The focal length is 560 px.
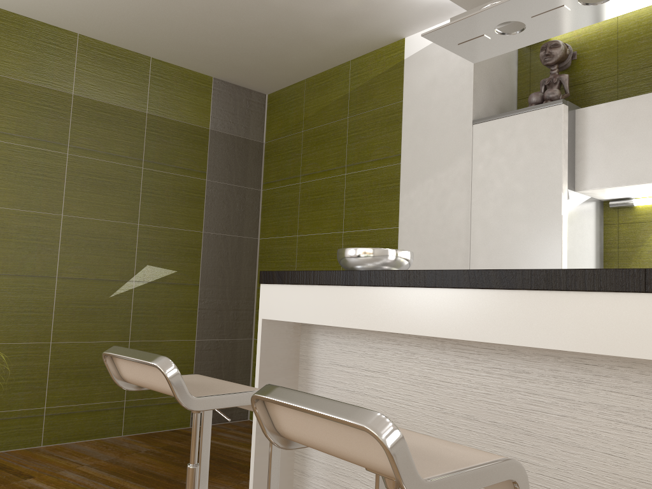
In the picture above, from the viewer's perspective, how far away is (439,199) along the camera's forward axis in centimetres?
337

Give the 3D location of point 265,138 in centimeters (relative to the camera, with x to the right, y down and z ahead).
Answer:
(-52, -91, 485)

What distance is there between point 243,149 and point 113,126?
1081 millimetres

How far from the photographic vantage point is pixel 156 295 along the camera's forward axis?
13.6ft

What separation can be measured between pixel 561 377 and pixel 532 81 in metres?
2.47

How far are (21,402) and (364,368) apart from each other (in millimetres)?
2555

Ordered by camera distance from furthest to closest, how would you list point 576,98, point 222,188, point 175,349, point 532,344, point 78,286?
point 222,188 → point 175,349 → point 78,286 → point 576,98 → point 532,344

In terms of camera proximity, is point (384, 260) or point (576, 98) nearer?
point (384, 260)

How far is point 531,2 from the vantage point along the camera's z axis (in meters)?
1.77

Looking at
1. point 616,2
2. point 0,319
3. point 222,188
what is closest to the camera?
point 616,2

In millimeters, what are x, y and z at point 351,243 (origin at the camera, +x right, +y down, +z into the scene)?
(174, -7, 3910)

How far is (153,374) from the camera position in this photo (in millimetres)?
1645

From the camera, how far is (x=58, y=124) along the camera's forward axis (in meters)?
3.76

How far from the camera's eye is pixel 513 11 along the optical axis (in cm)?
182

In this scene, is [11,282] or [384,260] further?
[11,282]

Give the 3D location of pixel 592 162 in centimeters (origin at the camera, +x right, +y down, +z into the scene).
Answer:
(134, -41, 283)

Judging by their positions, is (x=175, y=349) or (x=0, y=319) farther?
(x=175, y=349)

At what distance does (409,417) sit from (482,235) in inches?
57.6

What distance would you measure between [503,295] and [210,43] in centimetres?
315

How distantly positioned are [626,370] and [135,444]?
10.7 ft

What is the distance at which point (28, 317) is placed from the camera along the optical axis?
3593 mm

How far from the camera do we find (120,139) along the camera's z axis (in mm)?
4025

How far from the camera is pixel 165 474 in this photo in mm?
3193
